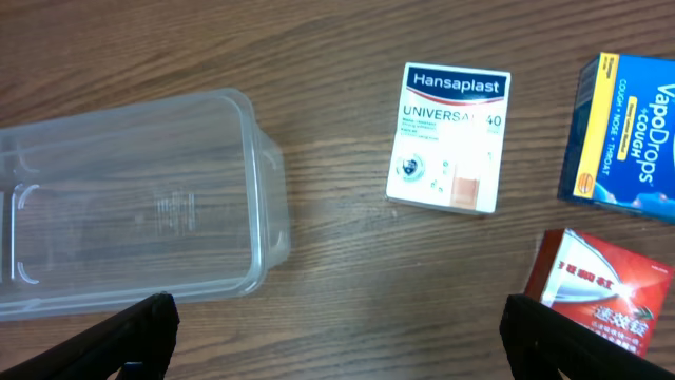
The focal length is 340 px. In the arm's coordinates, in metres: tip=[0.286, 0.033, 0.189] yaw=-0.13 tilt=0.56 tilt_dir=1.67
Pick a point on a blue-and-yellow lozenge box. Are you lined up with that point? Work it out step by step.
Blue-and-yellow lozenge box: at (617, 175)
Spot straight below the gripper: (368, 255)
Gap right in the image: about 0.179 m
Gap up in the image: about 0.062 m
Image right, in the arm's axes = (cos(yaw), sin(yaw)) = (cos(-0.13), sin(-0.13)) = (0.992, -0.130)
Image up, in the arm's axes = (-sin(yaw), cos(yaw)) = (0.130, 0.992)
Move = gap right * image right + gap up * image up = 0.179 * (0.992, -0.130) + 0.062 * (0.130, 0.992) = (0.186, 0.038) m
Target = tip + move = (0.286, 0.033) + (0.186, 0.038) = (0.472, 0.071) m
Distance to move = sqrt(0.186^2 + 0.038^2) = 0.190 m
Lined up (within 0.02 m)? 0.190 >= 0.02, so no
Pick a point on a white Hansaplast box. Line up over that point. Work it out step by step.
White Hansaplast box: at (450, 122)
Spot straight below the gripper: (368, 255)
Gap right in the image: about 0.064 m
Gap up in the image: about 0.103 m
Image right, in the arm's axes = (cos(yaw), sin(yaw)) = (cos(-0.13), sin(-0.13)) = (0.992, -0.130)
Image up, in the arm's axes = (-sin(yaw), cos(yaw)) = (0.130, 0.992)
Move = gap right * image right + gap up * image up = 0.064 * (0.992, -0.130) + 0.103 * (0.130, 0.992) = (0.077, 0.094) m
Target = tip + move = (0.286, 0.033) + (0.077, 0.094) = (0.363, 0.127) m
Distance to move = sqrt(0.077^2 + 0.094^2) = 0.122 m
Lined up to begin with (within 0.02 m)? 0.122 >= 0.02, so no
